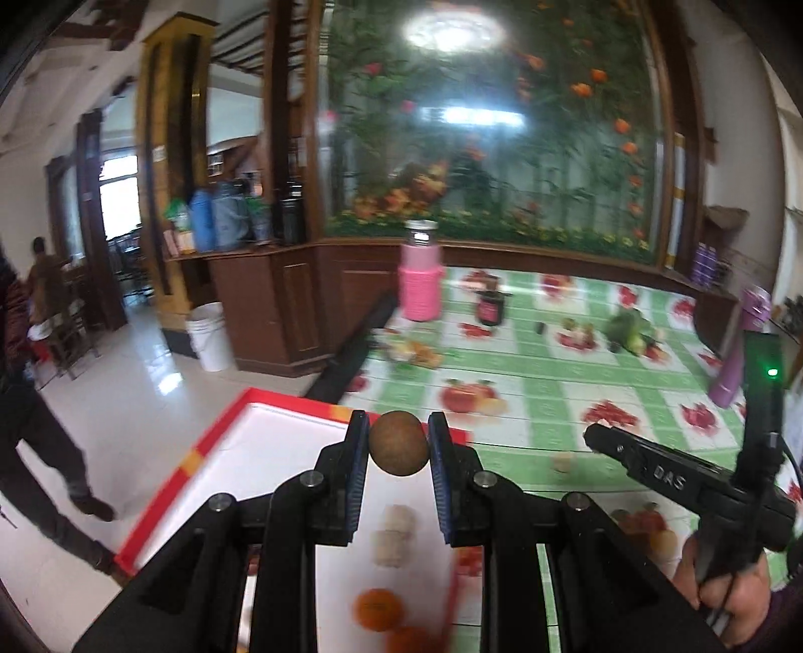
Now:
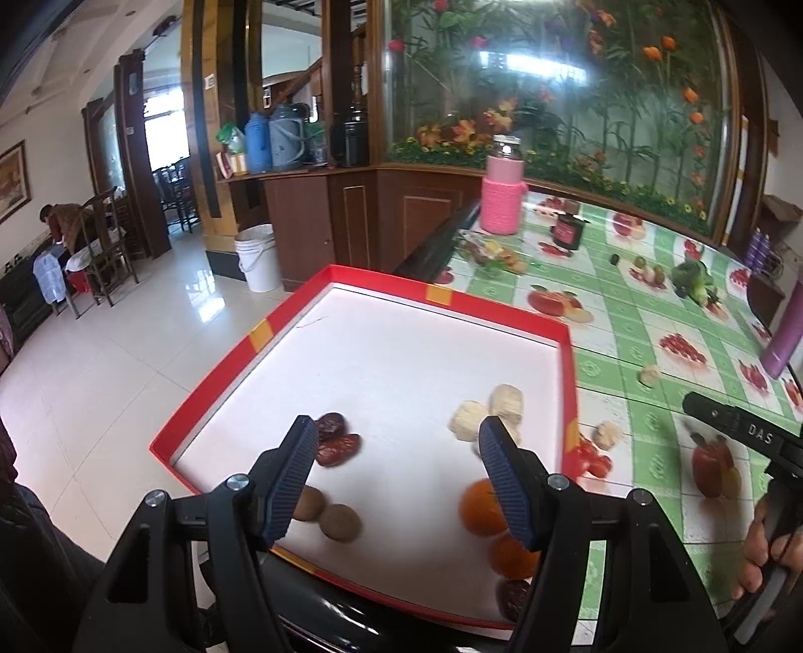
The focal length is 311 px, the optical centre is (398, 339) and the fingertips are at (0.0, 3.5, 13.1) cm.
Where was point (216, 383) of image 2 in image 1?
[159, 506]
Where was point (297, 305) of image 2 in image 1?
[222, 428]
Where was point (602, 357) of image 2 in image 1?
[512, 450]
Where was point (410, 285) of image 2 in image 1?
[317, 405]
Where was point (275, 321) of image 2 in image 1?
[204, 447]
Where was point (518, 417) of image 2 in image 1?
[405, 534]
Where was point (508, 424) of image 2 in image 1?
[394, 544]
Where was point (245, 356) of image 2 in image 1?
[180, 482]
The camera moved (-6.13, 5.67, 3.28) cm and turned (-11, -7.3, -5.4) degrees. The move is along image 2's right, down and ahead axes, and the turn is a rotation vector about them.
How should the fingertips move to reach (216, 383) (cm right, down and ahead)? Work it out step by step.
In image 1: (159, 506)
Lens distortion: too large to triangulate
Depth ≈ 20.7 cm
Right of the camera ≈ -14.0 cm
Down from the camera ≈ 3.3 cm
From the fingertips = (right, down, depth) - fingertips = (-14.0, 3.3, 20.7) - (0.0, 3.5, 13.1) = (-14.0, -0.2, 7.6) cm
Is that point where the fingertips would close? no
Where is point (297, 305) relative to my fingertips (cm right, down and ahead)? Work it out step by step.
In image 1: (222, 428)
Lens distortion: too large to triangulate
Depth ≈ 29.0 cm
Right of the camera ≈ -9.9 cm
Down from the camera ≈ -3.4 cm
From the fingertips = (right, down, depth) - fingertips = (-9.9, -3.4, 29.0) - (0.0, 3.5, 13.1) = (-9.9, -6.9, 15.9) cm
Is that point where the fingertips would close? no
